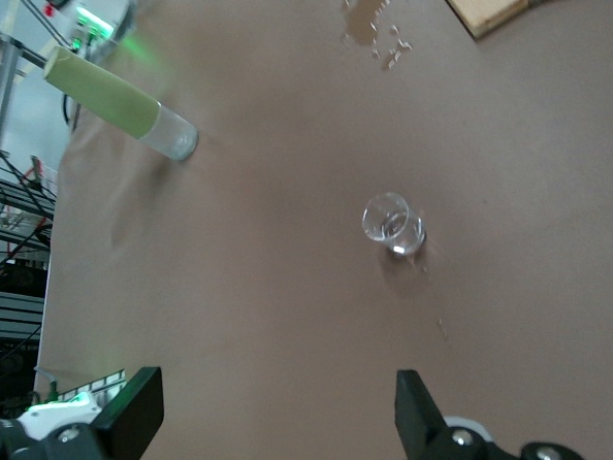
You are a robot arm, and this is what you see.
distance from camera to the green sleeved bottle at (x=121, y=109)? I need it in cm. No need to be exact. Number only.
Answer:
60
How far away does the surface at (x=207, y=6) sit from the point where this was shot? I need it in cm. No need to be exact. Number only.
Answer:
83
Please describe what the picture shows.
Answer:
The picture shows a brown-covered work surface with a clear glass, a green and translucent cylindrical object, some spilled liquid, and dark gripper parts at the lower edge.
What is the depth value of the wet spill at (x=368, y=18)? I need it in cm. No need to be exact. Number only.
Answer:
56
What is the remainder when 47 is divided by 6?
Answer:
Five.
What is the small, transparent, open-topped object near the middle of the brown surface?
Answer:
It is a small clear drinking glass.
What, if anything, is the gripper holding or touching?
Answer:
Nothing.
